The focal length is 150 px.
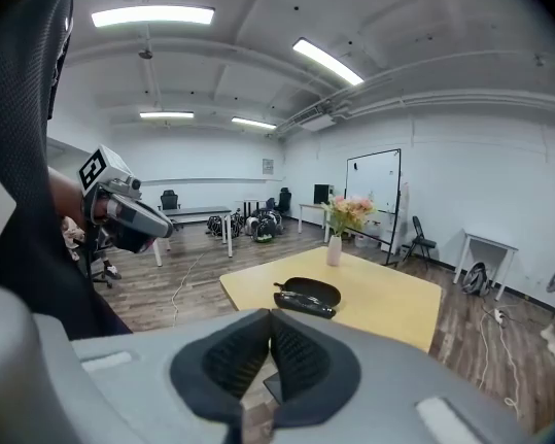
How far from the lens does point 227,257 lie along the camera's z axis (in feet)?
8.075

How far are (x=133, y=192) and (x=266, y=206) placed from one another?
5.463m

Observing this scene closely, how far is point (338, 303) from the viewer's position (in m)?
0.374

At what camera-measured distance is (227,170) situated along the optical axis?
494.1 cm

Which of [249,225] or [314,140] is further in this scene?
[314,140]

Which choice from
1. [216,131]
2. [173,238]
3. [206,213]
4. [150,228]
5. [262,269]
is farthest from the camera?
[216,131]

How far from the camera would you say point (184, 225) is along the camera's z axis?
15.013 feet

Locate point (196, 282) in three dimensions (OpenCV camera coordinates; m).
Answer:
(-0.990, 0.734, 1.664)

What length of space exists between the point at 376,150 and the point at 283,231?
3.010 meters

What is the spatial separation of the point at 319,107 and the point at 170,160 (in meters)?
4.428

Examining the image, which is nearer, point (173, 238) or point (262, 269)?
point (262, 269)

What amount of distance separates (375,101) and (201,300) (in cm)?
454.1

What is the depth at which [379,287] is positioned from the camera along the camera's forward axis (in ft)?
1.522

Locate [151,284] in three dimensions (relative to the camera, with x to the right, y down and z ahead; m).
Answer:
(-1.537, 0.754, 1.481)

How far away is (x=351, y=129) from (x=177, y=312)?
4958 millimetres

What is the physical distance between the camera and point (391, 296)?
41.3 cm

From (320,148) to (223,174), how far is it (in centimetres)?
320.3

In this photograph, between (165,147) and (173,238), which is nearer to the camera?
(173,238)

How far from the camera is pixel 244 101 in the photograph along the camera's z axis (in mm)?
3689

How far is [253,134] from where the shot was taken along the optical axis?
5.191 meters

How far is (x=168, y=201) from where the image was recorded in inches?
160.15

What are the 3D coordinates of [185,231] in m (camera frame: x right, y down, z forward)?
(-2.524, 0.234, 3.876)

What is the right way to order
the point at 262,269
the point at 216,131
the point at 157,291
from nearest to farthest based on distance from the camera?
the point at 262,269, the point at 157,291, the point at 216,131
